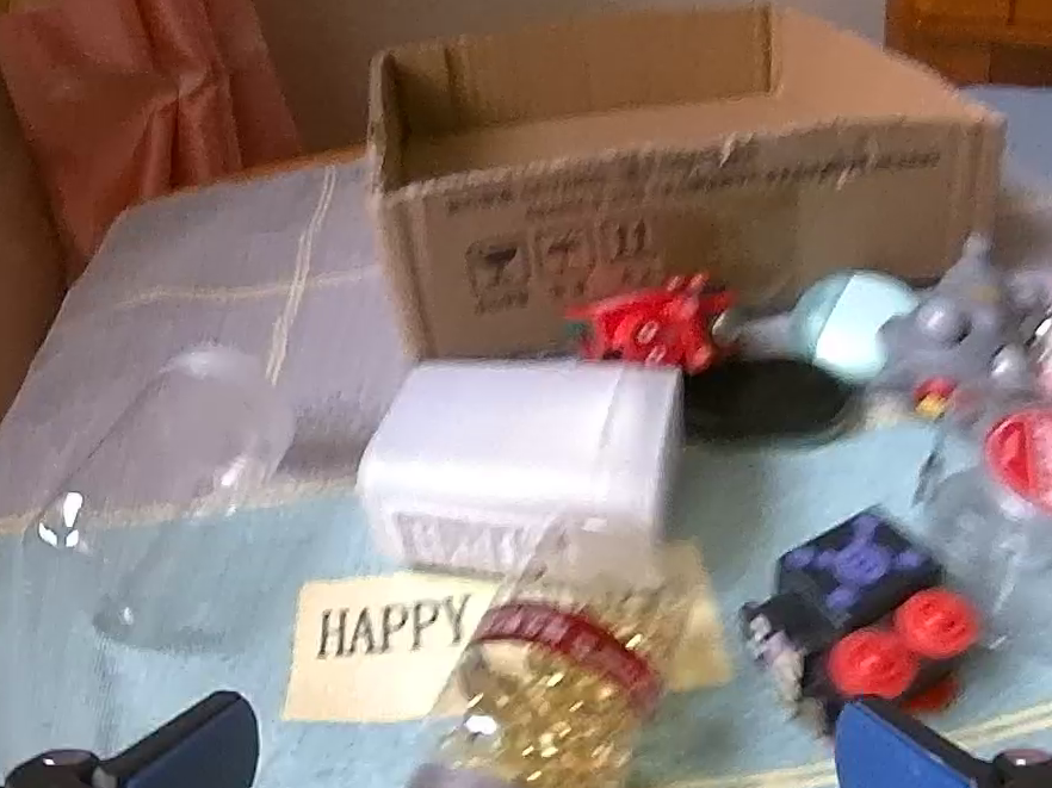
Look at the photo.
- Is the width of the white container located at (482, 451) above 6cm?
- Yep
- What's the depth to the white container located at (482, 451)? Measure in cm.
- 24.1cm
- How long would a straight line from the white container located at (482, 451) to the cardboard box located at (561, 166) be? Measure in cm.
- 11.2cm
